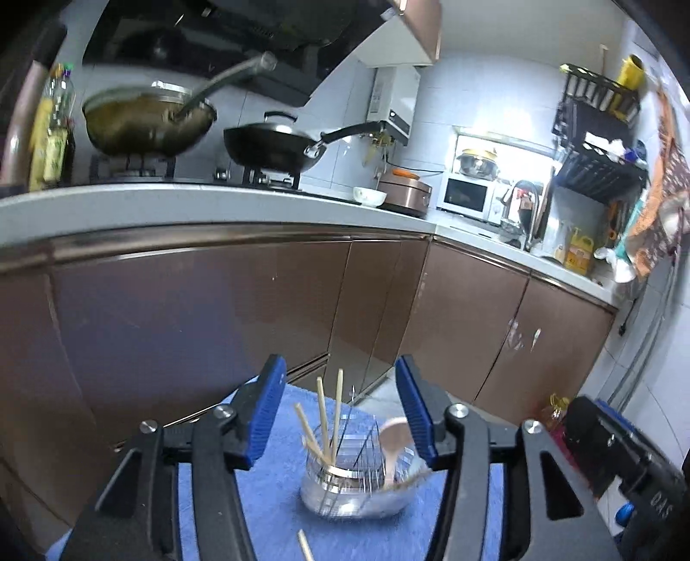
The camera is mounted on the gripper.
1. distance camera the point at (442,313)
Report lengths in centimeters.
107.8
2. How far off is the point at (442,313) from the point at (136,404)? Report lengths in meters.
1.090
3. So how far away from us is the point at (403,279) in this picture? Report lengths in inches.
37.2
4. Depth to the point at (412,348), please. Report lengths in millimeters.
1186
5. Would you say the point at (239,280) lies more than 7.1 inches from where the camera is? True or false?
True
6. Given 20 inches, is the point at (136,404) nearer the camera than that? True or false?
True
